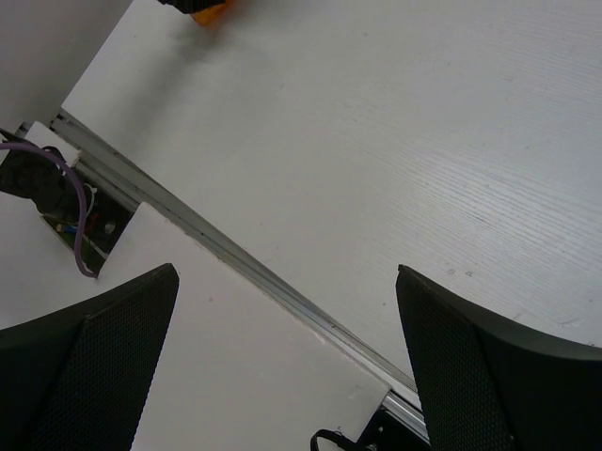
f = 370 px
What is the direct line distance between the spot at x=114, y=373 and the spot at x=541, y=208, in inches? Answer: 13.5 inches
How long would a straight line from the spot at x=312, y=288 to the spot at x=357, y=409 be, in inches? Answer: 4.7 inches
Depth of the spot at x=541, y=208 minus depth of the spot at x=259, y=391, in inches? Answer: -2.1 inches
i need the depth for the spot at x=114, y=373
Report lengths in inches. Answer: 3.9 inches
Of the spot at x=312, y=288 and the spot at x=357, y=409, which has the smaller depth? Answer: the spot at x=357, y=409
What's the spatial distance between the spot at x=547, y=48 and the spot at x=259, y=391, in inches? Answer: 17.4 inches
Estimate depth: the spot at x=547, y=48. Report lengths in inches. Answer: 14.0 inches
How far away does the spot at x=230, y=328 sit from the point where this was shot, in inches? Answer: 15.9 inches
